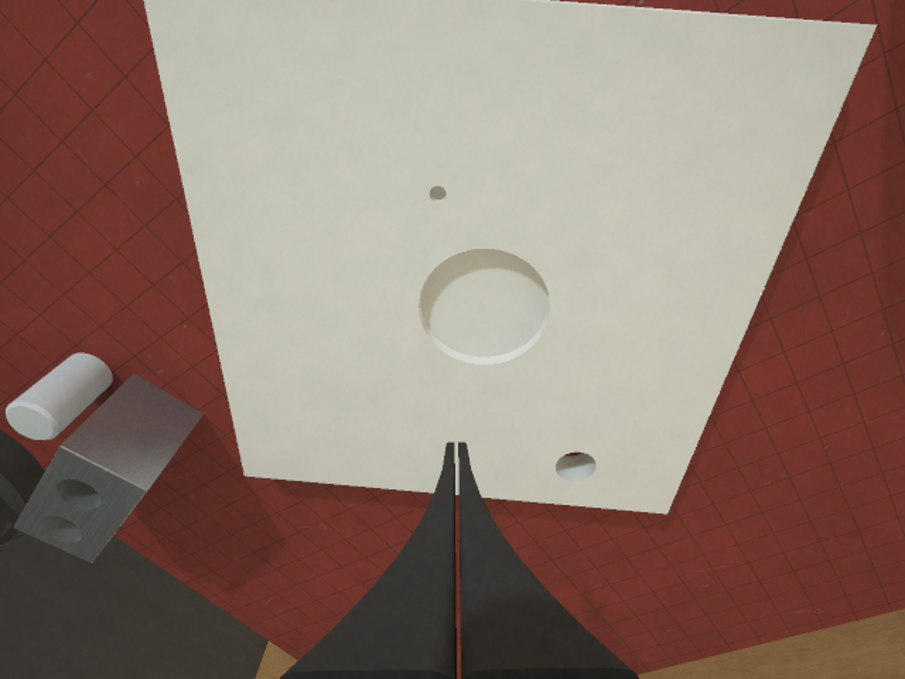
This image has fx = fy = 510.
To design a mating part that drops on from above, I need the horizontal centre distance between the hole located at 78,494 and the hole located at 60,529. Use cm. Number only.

3

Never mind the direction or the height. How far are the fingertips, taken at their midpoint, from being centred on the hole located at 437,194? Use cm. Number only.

4

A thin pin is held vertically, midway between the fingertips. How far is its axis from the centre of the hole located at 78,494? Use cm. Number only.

18

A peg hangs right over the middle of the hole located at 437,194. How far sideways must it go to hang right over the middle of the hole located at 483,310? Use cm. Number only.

5

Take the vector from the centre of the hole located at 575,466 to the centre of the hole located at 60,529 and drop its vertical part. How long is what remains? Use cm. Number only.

23

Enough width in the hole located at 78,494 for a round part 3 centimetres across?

Nope.

